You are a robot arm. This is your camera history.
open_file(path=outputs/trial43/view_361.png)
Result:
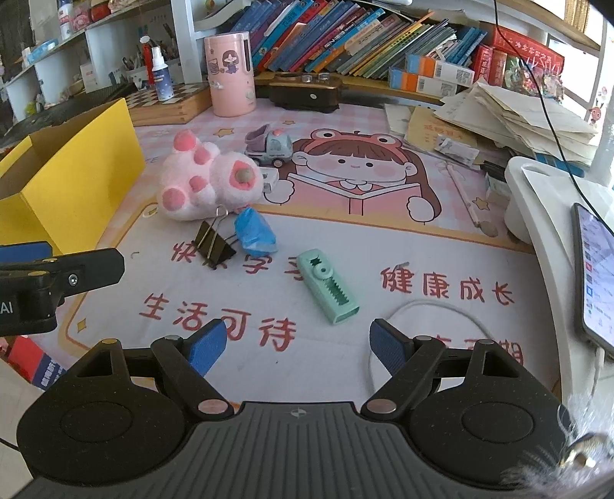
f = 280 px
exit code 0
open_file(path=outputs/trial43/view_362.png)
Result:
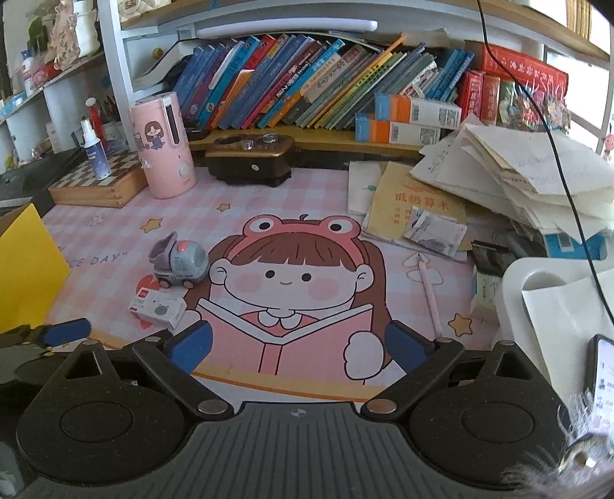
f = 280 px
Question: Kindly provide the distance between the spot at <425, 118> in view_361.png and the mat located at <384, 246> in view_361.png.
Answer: 34.2 cm

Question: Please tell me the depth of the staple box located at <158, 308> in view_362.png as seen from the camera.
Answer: 24.5 cm

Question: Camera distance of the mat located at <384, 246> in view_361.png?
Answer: 26.3 cm

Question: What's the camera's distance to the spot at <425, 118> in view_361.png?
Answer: 44.6 cm

